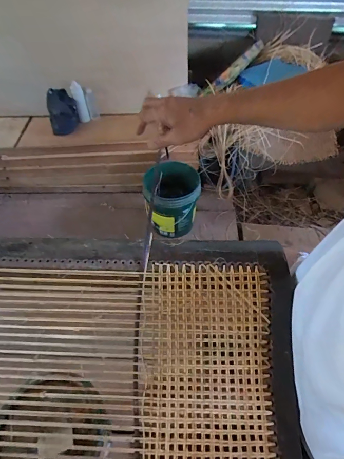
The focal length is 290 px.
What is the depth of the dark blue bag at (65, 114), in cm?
174.2
